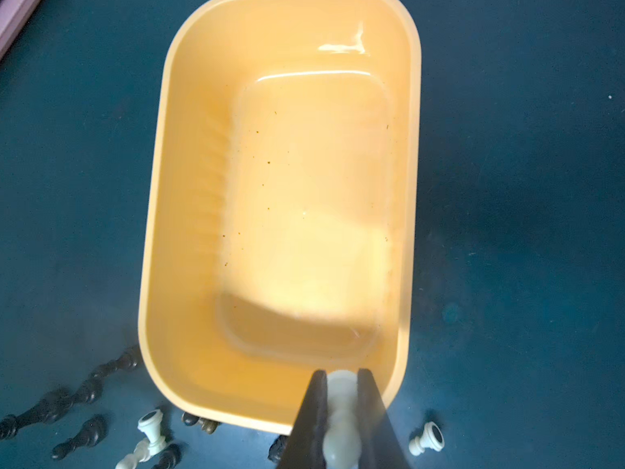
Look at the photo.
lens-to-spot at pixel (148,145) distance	280 mm.
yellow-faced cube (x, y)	No yellow-faced cube visible.
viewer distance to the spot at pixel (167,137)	187 mm.
